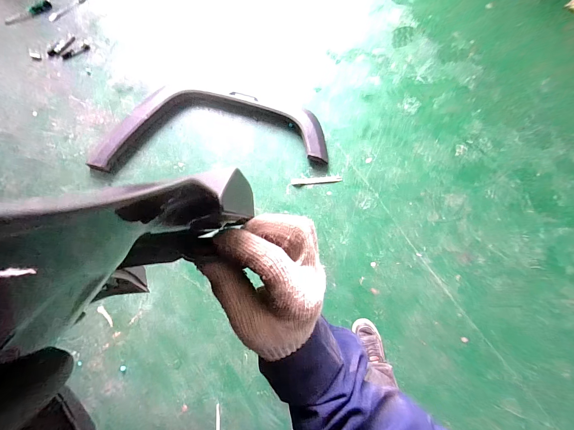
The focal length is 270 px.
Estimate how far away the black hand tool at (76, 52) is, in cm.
134.3
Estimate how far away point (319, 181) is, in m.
1.23
